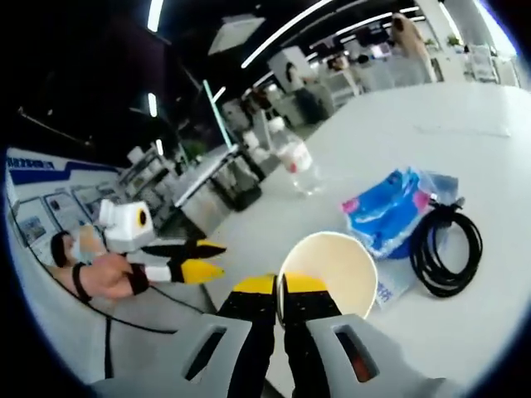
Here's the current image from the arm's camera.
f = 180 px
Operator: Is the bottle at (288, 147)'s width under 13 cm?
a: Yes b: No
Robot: a
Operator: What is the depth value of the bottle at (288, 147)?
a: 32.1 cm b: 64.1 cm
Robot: a
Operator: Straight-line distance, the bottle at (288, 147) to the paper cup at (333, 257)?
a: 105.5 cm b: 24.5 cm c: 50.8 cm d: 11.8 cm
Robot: b
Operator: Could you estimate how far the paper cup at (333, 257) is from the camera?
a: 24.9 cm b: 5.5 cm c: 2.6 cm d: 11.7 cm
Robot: d
